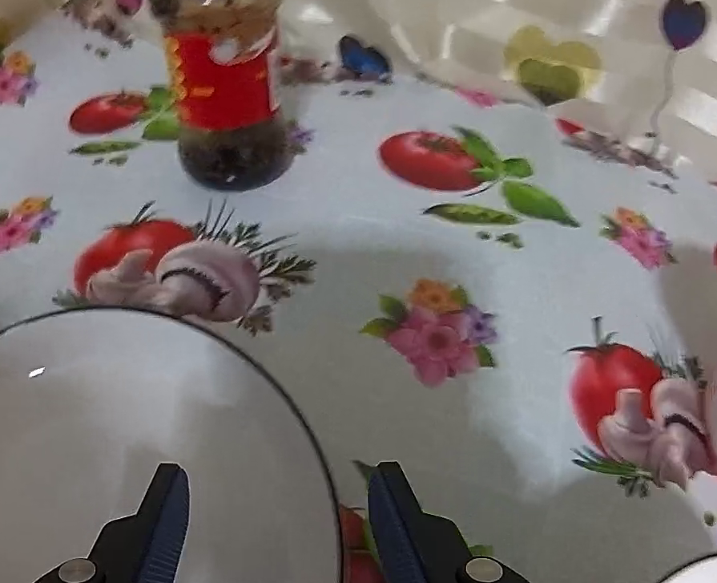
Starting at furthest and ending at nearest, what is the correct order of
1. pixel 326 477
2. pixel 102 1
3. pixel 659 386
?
pixel 102 1
pixel 659 386
pixel 326 477

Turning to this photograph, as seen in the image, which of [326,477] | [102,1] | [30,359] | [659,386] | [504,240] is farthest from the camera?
[102,1]

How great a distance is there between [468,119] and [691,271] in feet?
0.619

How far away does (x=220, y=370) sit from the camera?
15.9cm

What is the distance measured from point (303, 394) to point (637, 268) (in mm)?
209

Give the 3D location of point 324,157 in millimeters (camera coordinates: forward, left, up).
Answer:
(297, 19, 83)

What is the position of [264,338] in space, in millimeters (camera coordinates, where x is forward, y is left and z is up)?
(202, 39, -20)

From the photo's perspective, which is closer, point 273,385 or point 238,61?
point 273,385

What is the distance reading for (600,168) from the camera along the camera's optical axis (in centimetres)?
32.7

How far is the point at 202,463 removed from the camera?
0.514 ft

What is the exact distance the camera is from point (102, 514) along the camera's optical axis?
0.144 metres

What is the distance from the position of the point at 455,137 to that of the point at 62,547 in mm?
323

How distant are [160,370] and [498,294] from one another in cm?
15.6

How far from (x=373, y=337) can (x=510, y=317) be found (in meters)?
0.067

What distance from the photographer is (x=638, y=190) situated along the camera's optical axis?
316 mm

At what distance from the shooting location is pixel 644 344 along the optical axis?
0.221 meters

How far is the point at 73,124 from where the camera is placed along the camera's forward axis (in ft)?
1.055

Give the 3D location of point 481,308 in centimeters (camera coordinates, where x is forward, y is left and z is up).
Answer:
(22.4, -5.7, -0.7)

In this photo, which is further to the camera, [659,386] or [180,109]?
[180,109]

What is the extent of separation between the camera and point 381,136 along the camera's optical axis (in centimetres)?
31.7

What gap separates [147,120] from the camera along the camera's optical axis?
0.326 metres

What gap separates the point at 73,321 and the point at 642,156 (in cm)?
41.0

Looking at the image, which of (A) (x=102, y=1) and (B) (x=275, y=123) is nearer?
(B) (x=275, y=123)
